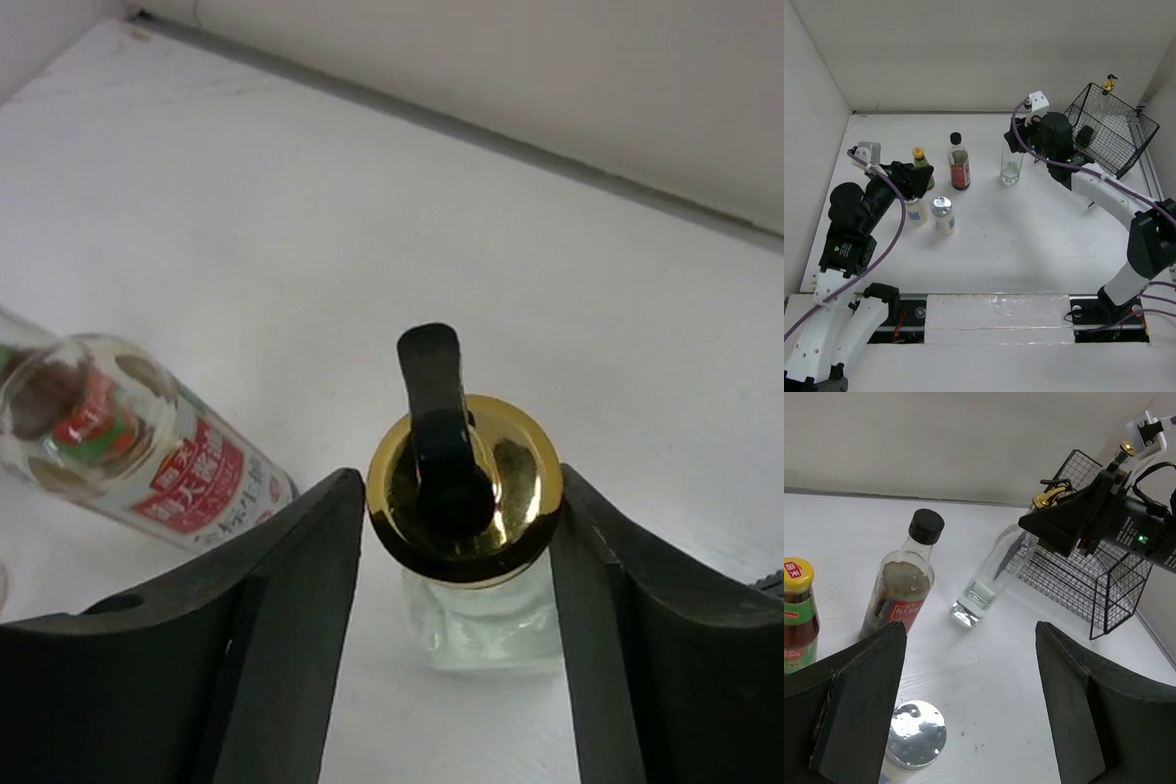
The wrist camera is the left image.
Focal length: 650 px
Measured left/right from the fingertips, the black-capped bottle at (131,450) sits 4.7 inches to the left.
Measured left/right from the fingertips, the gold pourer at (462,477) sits 0.1 inches to the right.
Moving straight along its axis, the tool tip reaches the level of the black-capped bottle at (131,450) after 2.1 inches.
